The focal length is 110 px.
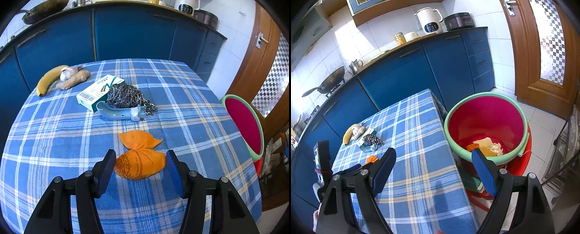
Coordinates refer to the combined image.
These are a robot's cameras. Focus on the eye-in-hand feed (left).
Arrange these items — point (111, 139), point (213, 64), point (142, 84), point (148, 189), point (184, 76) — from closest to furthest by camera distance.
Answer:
point (148, 189) < point (111, 139) < point (142, 84) < point (184, 76) < point (213, 64)

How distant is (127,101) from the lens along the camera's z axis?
0.163 meters

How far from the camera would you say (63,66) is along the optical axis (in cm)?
25.0

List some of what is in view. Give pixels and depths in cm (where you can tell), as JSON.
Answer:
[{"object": "banana", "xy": [47, 81]}, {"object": "steel scourer", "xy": [126, 96], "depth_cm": 16.1}, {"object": "small white wad", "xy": [135, 114], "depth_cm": 16.4}, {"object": "blue plaid tablecloth", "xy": [54, 144], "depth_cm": 13.2}, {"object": "white-green box", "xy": [95, 92], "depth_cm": 18.4}, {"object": "grey-blue holder", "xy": [115, 112], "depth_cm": 16.9}]

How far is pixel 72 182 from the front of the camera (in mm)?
66

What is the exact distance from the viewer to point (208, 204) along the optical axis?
9.8 cm

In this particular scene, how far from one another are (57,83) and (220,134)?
42.0cm

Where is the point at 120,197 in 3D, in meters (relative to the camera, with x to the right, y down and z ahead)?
(-0.024, 0.085, 0.104)

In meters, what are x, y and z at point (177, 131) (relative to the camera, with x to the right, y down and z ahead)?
(0.054, 0.013, 0.167)

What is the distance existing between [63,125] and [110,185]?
124 millimetres

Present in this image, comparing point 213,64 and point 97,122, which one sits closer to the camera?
point 97,122

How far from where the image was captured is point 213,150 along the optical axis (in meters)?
0.149

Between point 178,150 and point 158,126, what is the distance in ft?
0.152

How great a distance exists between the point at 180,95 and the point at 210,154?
13.6cm

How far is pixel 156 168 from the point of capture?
0.385ft

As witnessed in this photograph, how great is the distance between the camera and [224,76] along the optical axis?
93.8cm

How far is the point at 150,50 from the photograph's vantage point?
1.767 ft

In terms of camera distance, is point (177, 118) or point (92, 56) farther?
point (92, 56)
